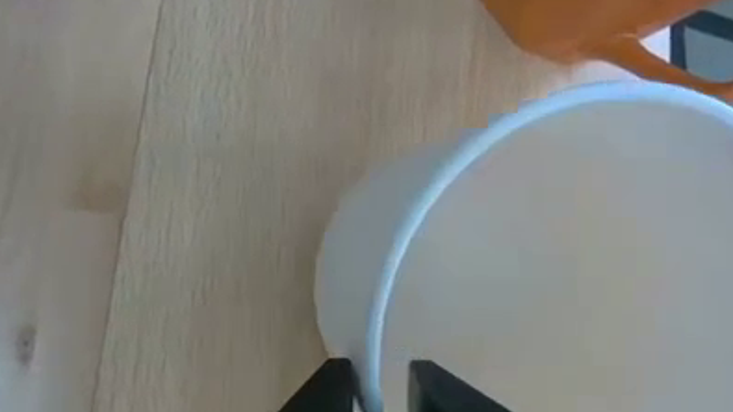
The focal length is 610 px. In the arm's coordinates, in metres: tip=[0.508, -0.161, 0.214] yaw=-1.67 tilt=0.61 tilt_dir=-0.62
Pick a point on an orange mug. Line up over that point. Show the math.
Orange mug: pixel (576, 2)
Going straight down, the gripper lands at: (220, 380)
Error right in the image ≈ 0.080 m
Error up in the image ≈ 0.116 m
Image right, in the arm's axes = (cos(yaw), sin(yaw)) = (cos(-1.67), sin(-1.67)) = (-0.099, -0.995)
Image up, in the arm's axes = (-sin(yaw), cos(yaw)) = (0.995, -0.099)
Move = error right × image right + error up × image up = 0.080 × (-0.099, -0.995) + 0.116 × (0.995, -0.099) = (0.108, -0.091) m
New position = tip + move = (0.508, -0.161) + (0.108, -0.091) = (0.616, -0.252) m
Length of the move = √(0.108² + (-0.091)²) = 0.141 m
Already lined up (within 0.02 m)? 0.141 ≥ 0.02, so no
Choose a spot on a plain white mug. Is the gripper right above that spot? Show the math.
Plain white mug: pixel (585, 255)
Going straight down, the gripper lands at: (220, 380)
Error right in the image ≈ 0.056 m
Error up in the image ≈ 0.030 m
Image right, in the arm's axes = (cos(yaw), sin(yaw)) = (cos(-1.67), sin(-1.67)) = (-0.099, -0.995)
Image up, in the arm's axes = (-sin(yaw), cos(yaw)) = (0.995, -0.099)
Move = error right × image right + error up × image up = 0.056 × (-0.099, -0.995) + 0.030 × (0.995, -0.099) = (0.024, -0.059) m
New position = tip + move = (0.508, -0.161) + (0.024, -0.059) = (0.532, -0.220) m
Length of the move = √(0.024² + (-0.059)²) = 0.064 m
Lined up (within 0.02 m)? 0.064 ≥ 0.02, so no
